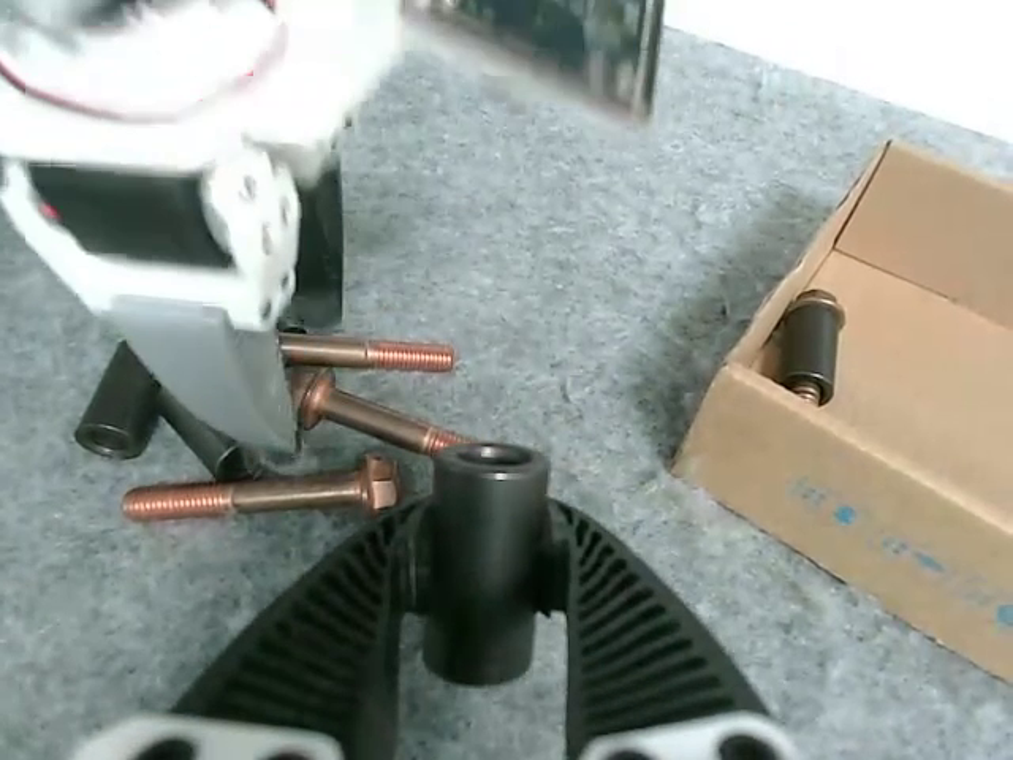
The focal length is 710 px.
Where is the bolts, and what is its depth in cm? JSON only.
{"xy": [261, 496], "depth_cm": 19.3}
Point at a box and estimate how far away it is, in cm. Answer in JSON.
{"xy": [887, 477], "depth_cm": 16.9}
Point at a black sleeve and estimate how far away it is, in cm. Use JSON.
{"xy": [483, 588], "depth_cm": 11.7}
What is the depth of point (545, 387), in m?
0.24
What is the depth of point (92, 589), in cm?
18.2
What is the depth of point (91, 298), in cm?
13.2
